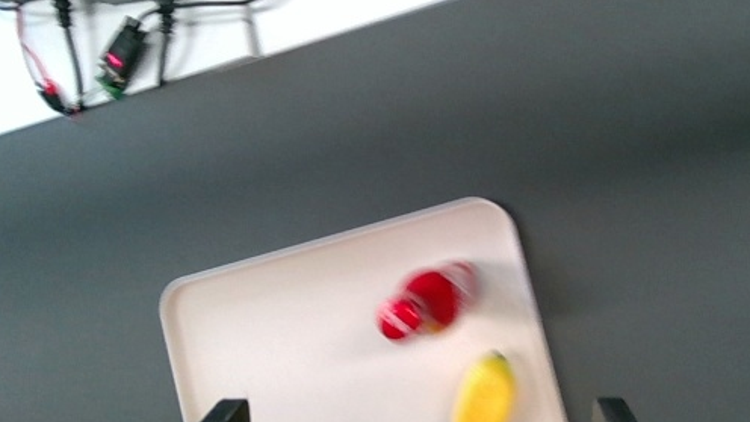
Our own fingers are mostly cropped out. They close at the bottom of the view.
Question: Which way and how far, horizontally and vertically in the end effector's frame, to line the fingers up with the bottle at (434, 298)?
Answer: left 0.7 centimetres, down 6.3 centimetres

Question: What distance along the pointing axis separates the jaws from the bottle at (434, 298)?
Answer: 32.6 centimetres

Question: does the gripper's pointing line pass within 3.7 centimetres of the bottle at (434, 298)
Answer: no

